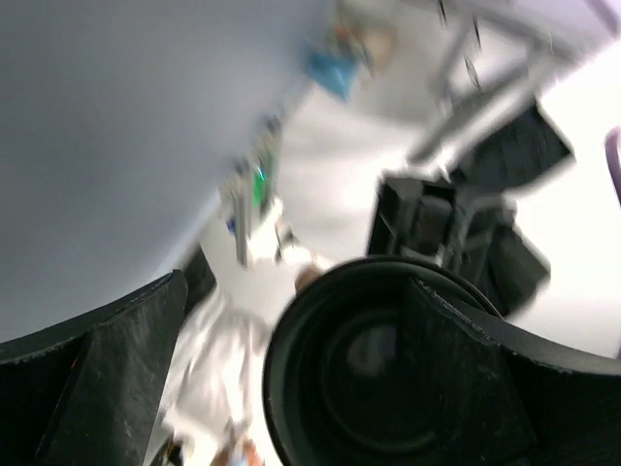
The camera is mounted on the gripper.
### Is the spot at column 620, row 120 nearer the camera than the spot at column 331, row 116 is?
Yep

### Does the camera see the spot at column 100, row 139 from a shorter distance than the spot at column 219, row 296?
Yep

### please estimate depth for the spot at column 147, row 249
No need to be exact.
Around 51 cm

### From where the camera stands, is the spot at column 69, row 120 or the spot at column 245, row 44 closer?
The spot at column 69, row 120

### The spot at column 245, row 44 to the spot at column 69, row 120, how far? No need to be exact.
Around 27 cm

